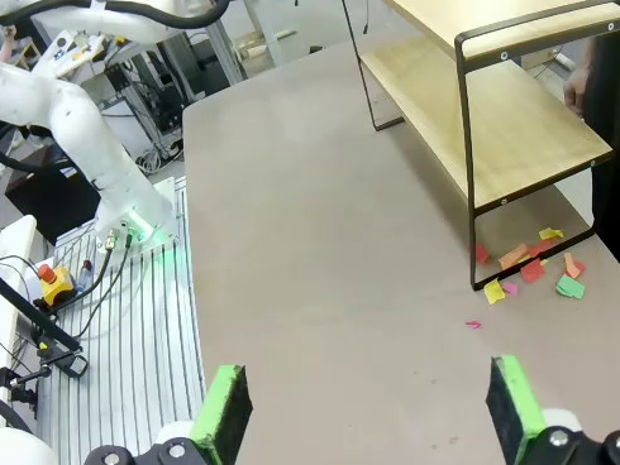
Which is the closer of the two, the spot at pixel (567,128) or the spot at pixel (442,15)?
The spot at pixel (442,15)
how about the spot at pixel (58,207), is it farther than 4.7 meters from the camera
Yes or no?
No
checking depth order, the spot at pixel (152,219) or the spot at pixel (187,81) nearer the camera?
The spot at pixel (152,219)
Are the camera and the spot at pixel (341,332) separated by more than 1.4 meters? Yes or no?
No
